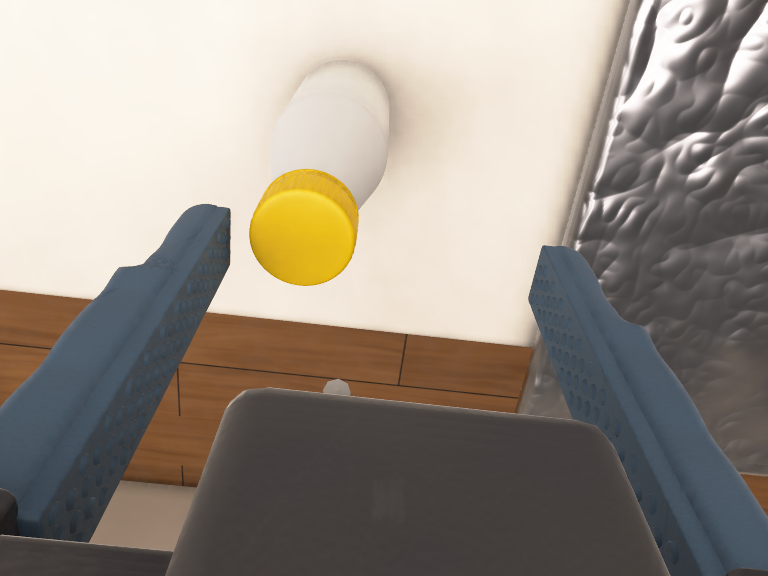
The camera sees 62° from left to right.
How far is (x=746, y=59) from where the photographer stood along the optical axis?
0.821 feet

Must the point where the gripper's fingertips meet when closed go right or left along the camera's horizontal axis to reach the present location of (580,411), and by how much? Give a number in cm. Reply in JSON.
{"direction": "right", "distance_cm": 3.9}

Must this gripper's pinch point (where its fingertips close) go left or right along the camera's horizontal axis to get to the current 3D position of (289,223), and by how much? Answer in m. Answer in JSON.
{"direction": "left", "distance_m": 0.023}

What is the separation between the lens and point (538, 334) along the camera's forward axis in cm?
32.0

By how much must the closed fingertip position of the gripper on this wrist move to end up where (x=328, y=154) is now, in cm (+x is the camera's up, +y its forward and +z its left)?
(2.8, 0.6, 1.5)

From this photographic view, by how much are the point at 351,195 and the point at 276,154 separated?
0.039m

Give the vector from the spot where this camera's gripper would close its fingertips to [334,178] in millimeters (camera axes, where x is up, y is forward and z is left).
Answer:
(19, -9, 13)

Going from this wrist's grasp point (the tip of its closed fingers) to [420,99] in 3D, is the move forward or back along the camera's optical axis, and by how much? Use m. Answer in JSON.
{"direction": "forward", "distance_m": 0.105}

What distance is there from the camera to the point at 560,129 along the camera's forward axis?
279 millimetres

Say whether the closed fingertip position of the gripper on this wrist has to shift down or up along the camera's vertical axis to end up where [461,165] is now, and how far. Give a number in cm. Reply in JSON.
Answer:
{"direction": "up", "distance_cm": 4.7}

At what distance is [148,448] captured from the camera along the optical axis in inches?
54.10

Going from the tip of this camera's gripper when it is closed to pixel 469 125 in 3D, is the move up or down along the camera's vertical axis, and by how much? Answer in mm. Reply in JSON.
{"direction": "up", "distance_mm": 63}

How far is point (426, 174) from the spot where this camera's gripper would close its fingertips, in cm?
13.0

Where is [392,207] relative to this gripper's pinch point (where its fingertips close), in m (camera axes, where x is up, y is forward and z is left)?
(0.029, 0.129, -0.004)

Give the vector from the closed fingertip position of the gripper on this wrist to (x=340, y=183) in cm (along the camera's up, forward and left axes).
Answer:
(1.8, -0.8, 1.1)

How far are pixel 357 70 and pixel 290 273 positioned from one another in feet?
0.408

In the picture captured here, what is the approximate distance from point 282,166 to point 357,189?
22 mm

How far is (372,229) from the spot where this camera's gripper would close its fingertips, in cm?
13.6

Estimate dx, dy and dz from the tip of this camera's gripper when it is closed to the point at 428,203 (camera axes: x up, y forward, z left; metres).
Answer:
(0.031, 0.128, -0.021)

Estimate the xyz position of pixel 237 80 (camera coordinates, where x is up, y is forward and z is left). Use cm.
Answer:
(8.9, 27.1, 6.3)
